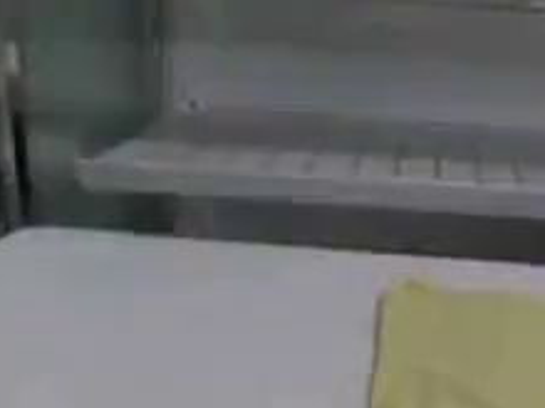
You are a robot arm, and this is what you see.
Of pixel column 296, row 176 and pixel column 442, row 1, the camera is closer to pixel column 296, row 176.
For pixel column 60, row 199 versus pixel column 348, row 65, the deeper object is pixel column 348, row 65.
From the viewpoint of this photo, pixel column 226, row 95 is 1.5 m away.
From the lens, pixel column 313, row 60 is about 1.4 m away.
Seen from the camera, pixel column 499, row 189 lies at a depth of 1.1 m.
